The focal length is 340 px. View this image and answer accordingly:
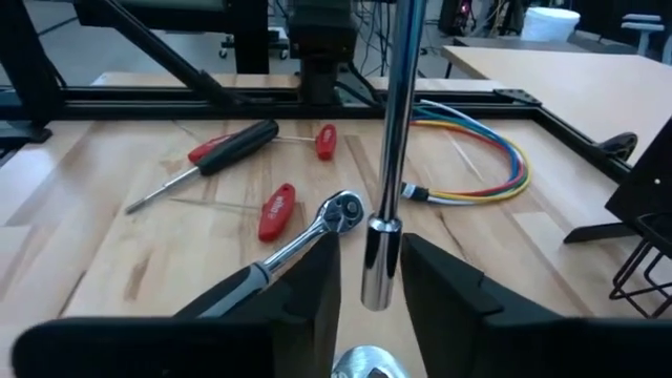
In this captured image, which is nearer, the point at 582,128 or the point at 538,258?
the point at 538,258

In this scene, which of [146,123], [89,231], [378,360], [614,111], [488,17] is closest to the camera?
[378,360]

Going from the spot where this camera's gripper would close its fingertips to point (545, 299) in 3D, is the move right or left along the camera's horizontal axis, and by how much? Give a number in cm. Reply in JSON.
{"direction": "right", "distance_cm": 15.9}

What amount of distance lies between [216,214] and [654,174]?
16.14 inches

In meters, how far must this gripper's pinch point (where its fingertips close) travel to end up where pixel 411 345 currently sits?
0.163

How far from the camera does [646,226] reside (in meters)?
0.313

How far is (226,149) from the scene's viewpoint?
1.245 ft

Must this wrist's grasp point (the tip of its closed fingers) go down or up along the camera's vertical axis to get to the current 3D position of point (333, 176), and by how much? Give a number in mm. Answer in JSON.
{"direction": "up", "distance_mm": 34}

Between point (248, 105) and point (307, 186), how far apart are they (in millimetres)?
185

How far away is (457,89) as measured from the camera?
2.144 feet

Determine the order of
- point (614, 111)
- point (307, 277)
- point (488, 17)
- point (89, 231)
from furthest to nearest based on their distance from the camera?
point (488, 17), point (614, 111), point (89, 231), point (307, 277)

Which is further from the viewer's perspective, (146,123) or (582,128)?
(582,128)

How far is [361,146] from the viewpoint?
45.4 cm

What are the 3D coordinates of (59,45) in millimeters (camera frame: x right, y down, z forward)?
(-2314, -1185, 2752)

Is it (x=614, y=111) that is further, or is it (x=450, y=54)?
(x=450, y=54)

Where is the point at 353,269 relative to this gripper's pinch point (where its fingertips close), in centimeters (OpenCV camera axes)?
(0.0, 4.9, 17.9)

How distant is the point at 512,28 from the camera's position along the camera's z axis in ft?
12.362

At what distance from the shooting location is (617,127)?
1.947 feet

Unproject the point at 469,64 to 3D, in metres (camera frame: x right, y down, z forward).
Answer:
(0.335, -0.327, 0.879)

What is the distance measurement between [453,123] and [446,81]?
0.711 ft

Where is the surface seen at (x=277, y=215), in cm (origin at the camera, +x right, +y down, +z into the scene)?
(-5.8, 2.3, 31.2)

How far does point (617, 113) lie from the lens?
648 millimetres

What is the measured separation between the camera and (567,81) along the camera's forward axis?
2.683 ft

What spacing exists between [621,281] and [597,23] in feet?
13.781

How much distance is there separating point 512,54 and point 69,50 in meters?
3.216

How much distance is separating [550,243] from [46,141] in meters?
0.572

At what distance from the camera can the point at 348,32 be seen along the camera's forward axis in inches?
16.92
